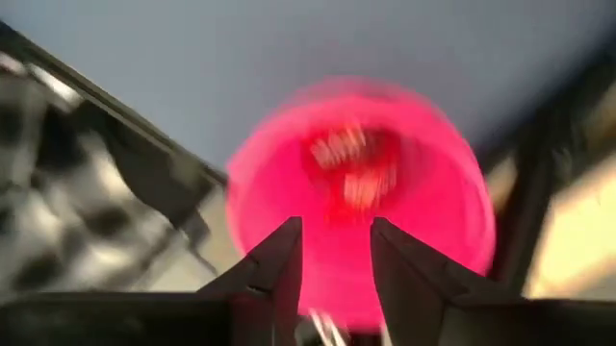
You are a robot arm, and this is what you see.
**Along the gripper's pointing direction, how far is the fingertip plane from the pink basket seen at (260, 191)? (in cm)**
8.1

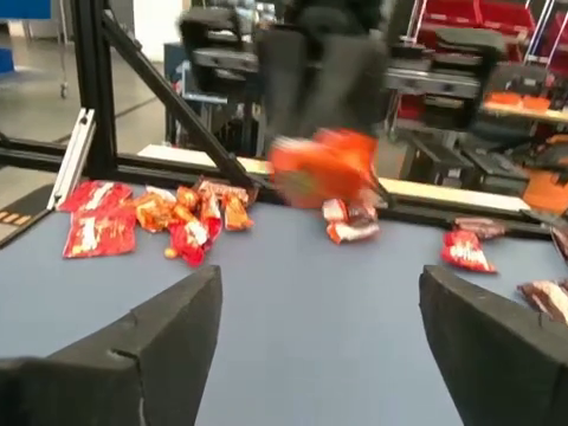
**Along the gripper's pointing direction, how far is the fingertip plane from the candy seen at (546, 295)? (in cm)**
26.2

